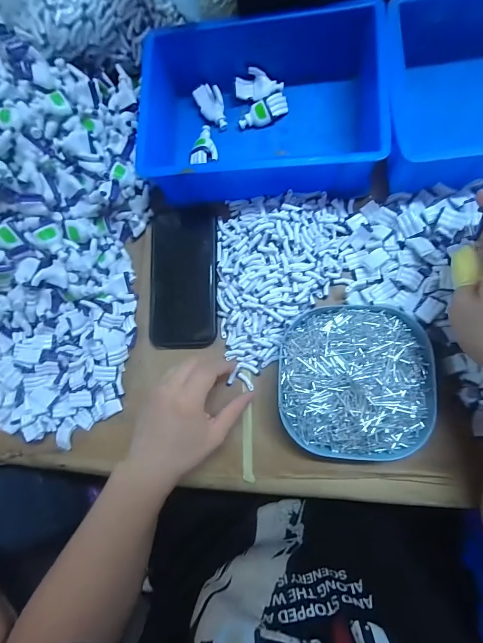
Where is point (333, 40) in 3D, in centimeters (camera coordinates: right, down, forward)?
(9.9, -30.2, 34.0)

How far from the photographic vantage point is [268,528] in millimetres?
341

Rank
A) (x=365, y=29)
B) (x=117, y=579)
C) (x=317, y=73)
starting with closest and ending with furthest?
(x=117, y=579)
(x=365, y=29)
(x=317, y=73)

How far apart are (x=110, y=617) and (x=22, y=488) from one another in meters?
0.342

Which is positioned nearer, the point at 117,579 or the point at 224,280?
the point at 117,579

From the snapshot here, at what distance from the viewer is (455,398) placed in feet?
1.012

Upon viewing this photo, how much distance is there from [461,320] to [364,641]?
0.241 meters

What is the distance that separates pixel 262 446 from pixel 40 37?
49.9cm

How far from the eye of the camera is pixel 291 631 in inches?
9.60

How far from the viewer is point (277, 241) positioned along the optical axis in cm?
33.6

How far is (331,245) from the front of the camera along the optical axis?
1.104 ft

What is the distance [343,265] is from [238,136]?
209 mm

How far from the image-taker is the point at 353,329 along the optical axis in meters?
0.304

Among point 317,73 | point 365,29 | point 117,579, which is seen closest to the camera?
point 117,579

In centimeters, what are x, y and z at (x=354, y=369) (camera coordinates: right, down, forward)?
(10.5, 4.5, 29.0)

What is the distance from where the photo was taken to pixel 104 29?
0.360 meters

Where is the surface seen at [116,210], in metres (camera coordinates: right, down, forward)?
(-0.153, -0.136, 0.390)

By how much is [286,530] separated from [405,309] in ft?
0.875

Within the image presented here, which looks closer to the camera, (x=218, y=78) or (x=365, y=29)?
(x=365, y=29)

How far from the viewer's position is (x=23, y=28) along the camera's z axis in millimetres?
347

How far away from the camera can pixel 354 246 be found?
1.115 feet

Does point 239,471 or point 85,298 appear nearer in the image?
point 239,471

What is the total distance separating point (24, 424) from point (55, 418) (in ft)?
0.110
